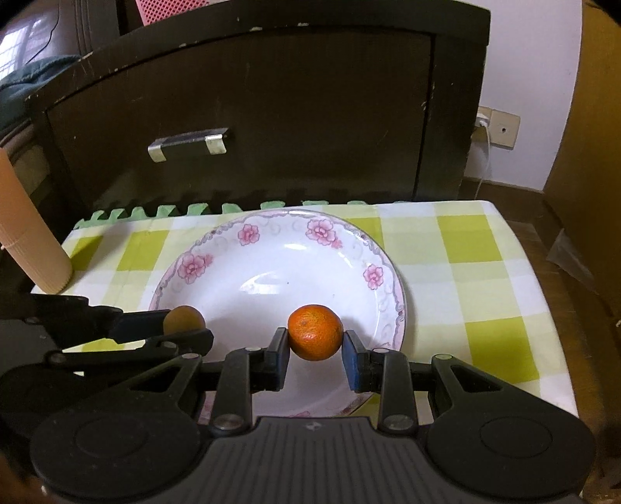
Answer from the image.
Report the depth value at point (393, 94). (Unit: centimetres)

20.3 centimetres

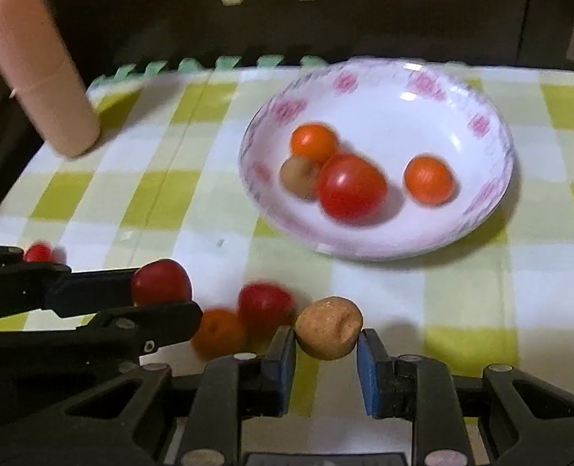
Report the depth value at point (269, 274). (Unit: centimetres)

25.8 centimetres

